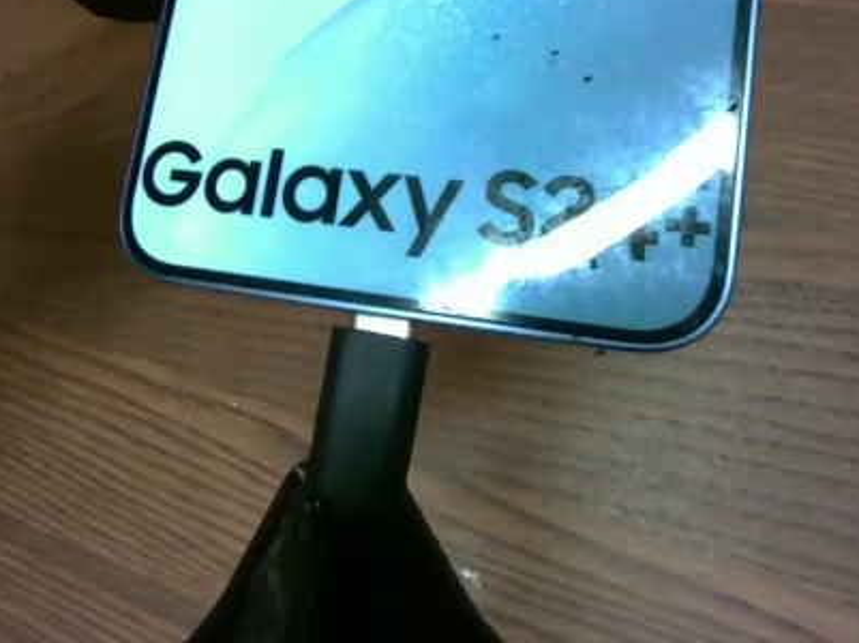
Input: My hand camera: how far up or down to the phone from my aim, in cm?
Output: up: 5
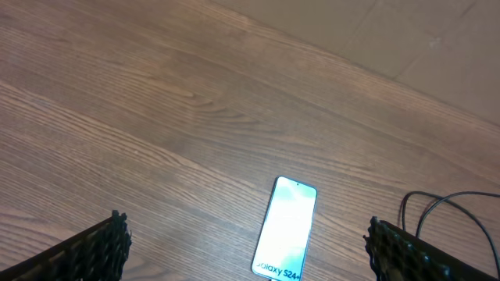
Input: My hand camera: how far up or down to the phone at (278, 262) from my aim, in cm?
Output: down: 26
